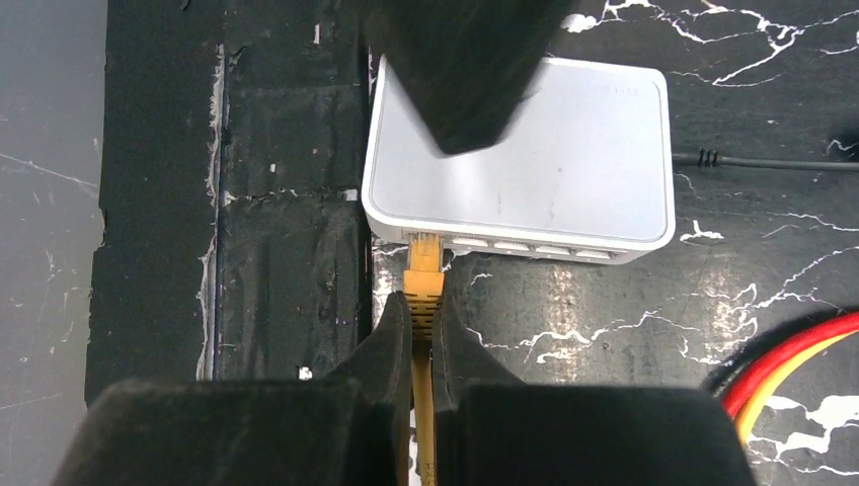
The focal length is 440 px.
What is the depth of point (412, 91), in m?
0.068
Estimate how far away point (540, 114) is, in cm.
14.7
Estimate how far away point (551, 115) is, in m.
0.148
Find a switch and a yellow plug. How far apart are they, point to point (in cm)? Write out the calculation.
Switch: at (547, 152), depth ≈ 14.4 cm
Yellow plug: at (423, 261), depth ≈ 14.1 cm
Gap across the image ≈ 5.4 cm
Depth gap = 14.4 − 14.1 = 0.3 cm
Distance = √(gap across the image² + depth gap²) = √(5.4² + 0.3²) = 5.4 cm
